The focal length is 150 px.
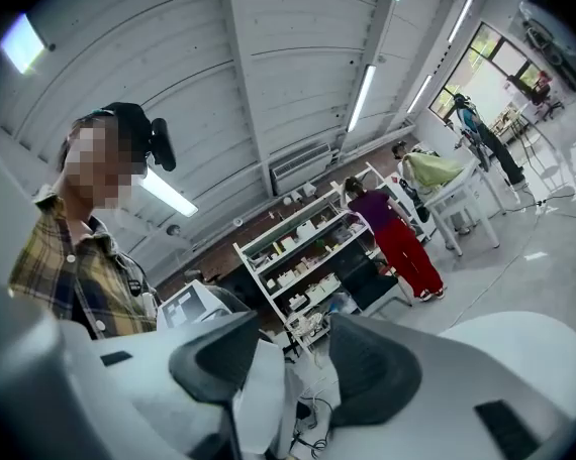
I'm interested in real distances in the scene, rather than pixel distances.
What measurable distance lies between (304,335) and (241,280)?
1261 millimetres

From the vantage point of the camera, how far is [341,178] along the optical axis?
10.832 ft

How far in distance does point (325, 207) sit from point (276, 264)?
1.488m

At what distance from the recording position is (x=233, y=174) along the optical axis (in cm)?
232.3

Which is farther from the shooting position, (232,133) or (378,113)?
(378,113)

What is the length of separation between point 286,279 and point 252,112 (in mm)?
2150

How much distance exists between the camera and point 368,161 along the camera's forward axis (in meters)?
3.441

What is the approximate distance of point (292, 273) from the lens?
210.3cm

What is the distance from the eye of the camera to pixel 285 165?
8.428ft

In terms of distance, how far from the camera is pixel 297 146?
2.441 m

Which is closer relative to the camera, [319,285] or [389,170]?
[319,285]

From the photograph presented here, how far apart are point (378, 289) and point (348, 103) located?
3107 mm

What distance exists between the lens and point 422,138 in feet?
11.389

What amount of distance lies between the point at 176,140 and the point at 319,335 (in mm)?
2993

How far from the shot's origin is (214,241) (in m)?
2.824

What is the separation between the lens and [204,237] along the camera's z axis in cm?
301.9

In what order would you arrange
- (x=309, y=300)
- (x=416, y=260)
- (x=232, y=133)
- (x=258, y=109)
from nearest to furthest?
(x=416, y=260), (x=258, y=109), (x=232, y=133), (x=309, y=300)

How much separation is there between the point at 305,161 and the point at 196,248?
8.751 ft

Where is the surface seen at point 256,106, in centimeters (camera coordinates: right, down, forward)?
(-35.2, -134.4, 140.0)

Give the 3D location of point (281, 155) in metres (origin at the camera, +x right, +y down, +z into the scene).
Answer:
(-0.124, -1.335, 2.603)

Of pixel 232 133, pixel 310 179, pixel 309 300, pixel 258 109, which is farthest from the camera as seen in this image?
pixel 310 179

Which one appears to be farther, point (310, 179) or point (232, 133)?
point (310, 179)

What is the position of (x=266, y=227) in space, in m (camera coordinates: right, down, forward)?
(-0.434, -0.050, 3.024)
